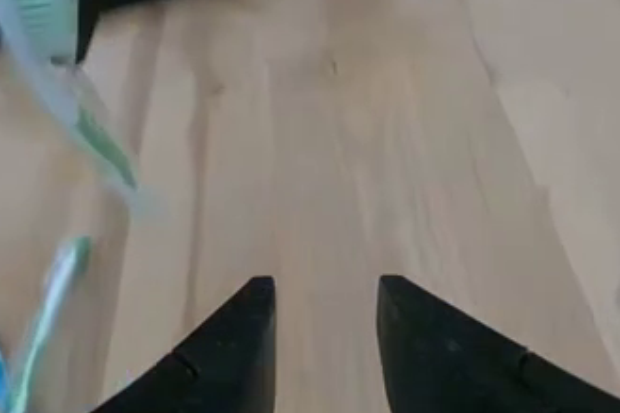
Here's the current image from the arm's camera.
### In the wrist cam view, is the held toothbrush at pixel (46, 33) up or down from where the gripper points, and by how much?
up: 39 mm

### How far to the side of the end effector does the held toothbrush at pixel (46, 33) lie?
left: 70 mm

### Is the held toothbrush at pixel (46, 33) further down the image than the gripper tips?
no

